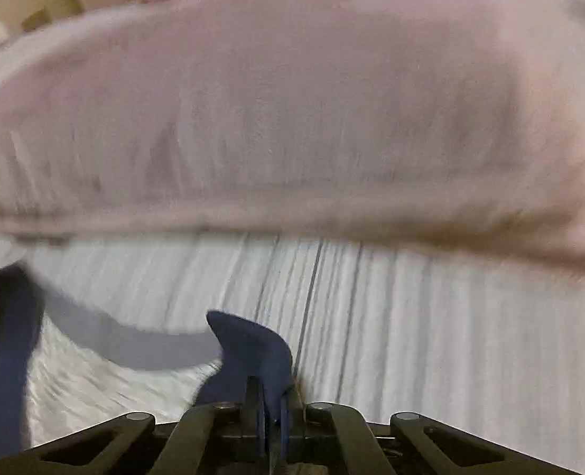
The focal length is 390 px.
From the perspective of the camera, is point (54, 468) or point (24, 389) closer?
point (54, 468)

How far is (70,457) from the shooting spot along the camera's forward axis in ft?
0.205

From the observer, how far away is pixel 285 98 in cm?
22.8

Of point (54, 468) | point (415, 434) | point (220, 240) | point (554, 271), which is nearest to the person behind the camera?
point (54, 468)

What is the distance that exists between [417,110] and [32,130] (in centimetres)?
29.7

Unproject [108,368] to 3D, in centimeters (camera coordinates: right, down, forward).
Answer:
(-10.9, 7.5, 21.0)

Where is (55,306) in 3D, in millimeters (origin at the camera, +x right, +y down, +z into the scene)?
(-169, 44, 249)

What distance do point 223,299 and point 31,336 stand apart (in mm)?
151

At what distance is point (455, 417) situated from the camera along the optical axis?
157 mm

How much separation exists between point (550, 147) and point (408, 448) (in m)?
0.183

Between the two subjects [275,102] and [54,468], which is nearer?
[54,468]

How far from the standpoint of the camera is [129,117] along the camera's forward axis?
255mm

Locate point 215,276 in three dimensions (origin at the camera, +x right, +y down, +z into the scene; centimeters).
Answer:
(-4.5, 2.3, 23.5)

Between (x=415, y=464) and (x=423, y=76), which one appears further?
(x=423, y=76)

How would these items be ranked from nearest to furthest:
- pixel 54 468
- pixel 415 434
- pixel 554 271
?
pixel 54 468 < pixel 415 434 < pixel 554 271

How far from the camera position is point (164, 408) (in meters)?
0.188

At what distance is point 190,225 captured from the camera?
0.252 m

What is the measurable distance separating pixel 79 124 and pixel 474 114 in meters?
0.268

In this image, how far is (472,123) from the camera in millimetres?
196

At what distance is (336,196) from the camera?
8.68 inches

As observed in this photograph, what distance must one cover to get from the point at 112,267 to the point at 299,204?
136 millimetres

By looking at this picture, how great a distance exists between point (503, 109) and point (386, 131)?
7.0 cm

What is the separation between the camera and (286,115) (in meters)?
0.227
